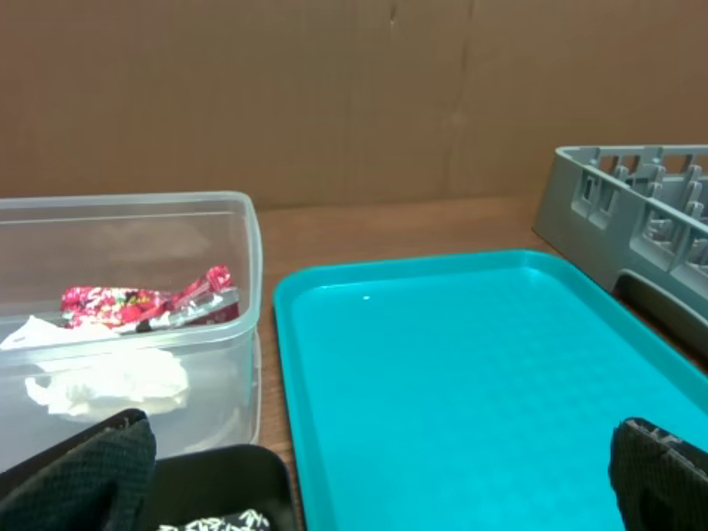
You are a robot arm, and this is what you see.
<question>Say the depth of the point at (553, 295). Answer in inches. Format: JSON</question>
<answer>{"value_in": 17.8}</answer>
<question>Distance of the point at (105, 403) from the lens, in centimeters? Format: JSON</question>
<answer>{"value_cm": 24.2}</answer>
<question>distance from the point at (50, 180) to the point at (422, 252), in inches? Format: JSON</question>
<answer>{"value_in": 16.3}</answer>
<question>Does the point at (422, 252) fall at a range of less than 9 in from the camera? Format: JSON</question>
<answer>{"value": false}</answer>
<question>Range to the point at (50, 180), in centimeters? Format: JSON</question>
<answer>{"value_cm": 54.2}</answer>
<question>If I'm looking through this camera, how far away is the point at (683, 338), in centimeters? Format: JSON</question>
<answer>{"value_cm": 39.7}</answer>
